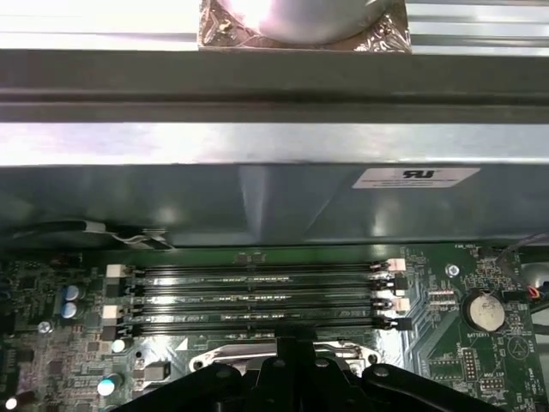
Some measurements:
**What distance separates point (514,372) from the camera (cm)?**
Around 18.9 centimetres.

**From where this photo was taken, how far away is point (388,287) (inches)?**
Point (388,287) sits about 7.3 inches away.

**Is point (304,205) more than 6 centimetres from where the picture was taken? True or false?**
true

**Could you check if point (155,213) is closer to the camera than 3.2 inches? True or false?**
false

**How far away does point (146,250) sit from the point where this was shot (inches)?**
7.5 inches.

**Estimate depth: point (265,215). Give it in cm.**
13.4 centimetres or so.

